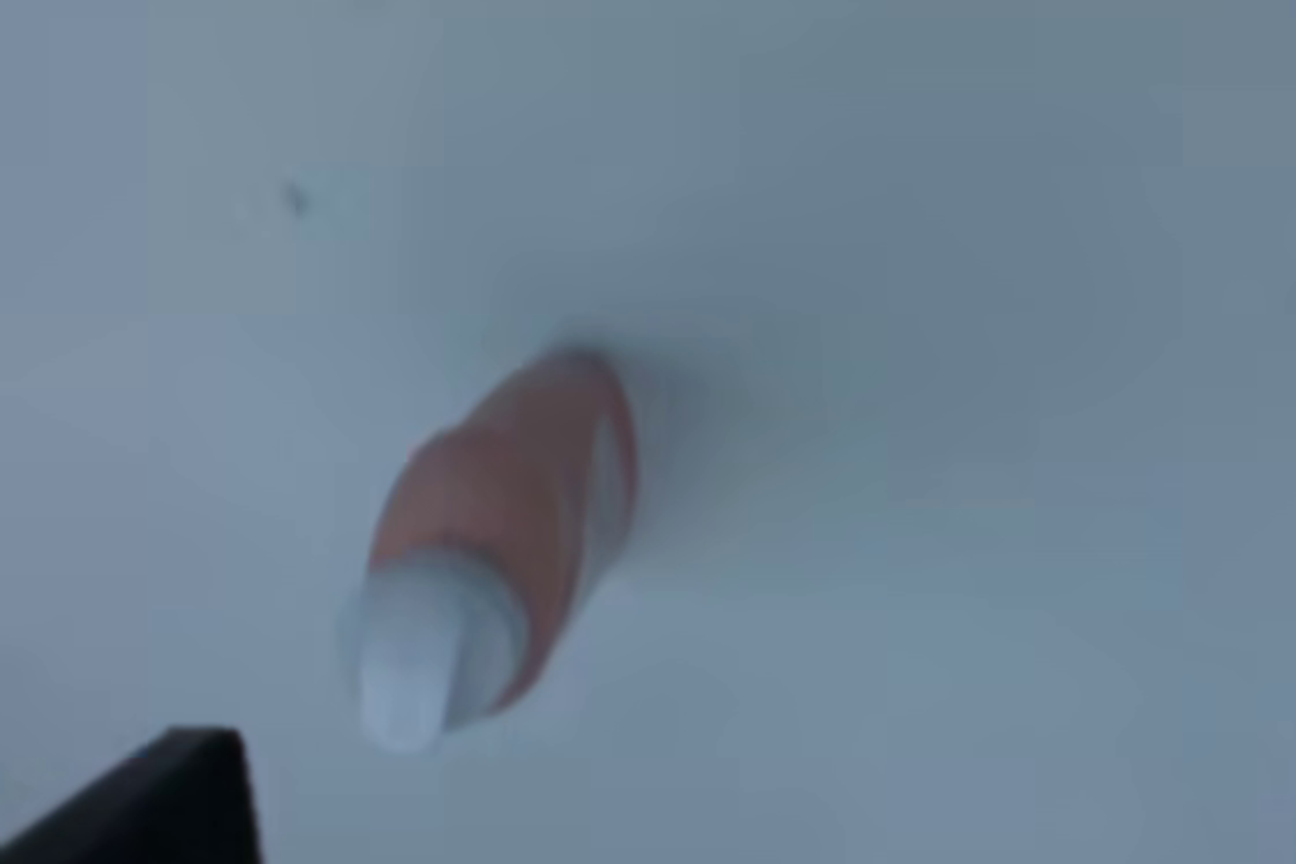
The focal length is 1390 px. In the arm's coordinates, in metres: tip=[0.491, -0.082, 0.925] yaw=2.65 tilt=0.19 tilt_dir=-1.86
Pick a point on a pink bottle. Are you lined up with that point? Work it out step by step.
Pink bottle: pixel (474, 650)
Where the gripper would land: (790, 391)
Offset right in the picture ≈ -0.049 m
Offset up in the picture ≈ -0.022 m
Picture right, in the arm's axes = (cos(yaw), sin(yaw)) = (cos(2.65), sin(2.65)) = (-0.882, 0.472)
Picture up, in the arm's axes = (-sin(yaw), cos(yaw)) = (-0.472, -0.882)
Move = offset right · picture right + offset up · picture up = -0.049 · (-0.882, 0.472) + (-0.022) · (-0.472, -0.882) = (0.054, -0.004) m
New position = tip + move = (0.491, -0.082) + (0.054, -0.004) = (0.545, -0.086) m
Length of the move = √(0.054² + (-0.004)²) = 0.054 m
Lined up (within 0.02 m)? 0.054 ≥ 0.02, so no
